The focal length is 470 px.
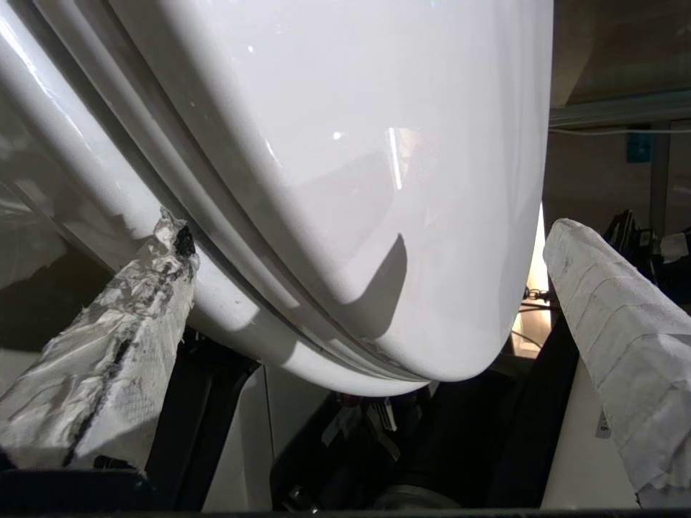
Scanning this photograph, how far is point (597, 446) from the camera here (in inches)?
12.92

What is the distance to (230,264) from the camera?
0.139m

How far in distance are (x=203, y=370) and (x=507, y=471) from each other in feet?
0.822

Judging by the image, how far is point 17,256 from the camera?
43.9 cm

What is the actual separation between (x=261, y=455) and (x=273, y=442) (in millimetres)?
18

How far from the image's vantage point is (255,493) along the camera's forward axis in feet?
1.462

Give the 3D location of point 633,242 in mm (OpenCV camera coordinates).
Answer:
(369, -21, 618)

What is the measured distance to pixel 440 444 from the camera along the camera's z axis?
42.9 centimetres

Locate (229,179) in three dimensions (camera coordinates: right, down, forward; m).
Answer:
(-0.029, -0.020, 0.115)

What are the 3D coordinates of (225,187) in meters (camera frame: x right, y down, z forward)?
(-0.031, -0.018, 0.119)

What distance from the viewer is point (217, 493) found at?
405 millimetres

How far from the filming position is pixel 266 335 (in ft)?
0.537

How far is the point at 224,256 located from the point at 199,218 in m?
0.018

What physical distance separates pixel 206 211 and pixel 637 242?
2.117 ft

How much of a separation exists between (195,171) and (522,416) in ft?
1.147

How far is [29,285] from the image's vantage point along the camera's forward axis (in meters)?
0.451

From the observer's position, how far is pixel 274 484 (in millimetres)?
467
